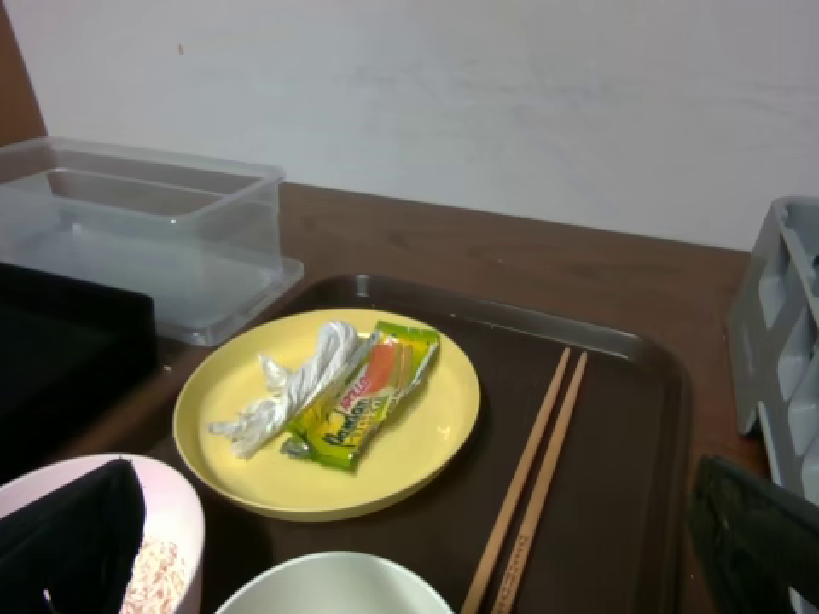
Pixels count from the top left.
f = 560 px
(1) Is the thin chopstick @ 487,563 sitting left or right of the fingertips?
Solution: Right.
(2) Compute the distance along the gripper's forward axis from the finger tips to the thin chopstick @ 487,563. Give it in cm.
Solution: 11.2 centimetres.
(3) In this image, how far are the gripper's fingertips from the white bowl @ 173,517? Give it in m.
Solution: 0.202 metres.
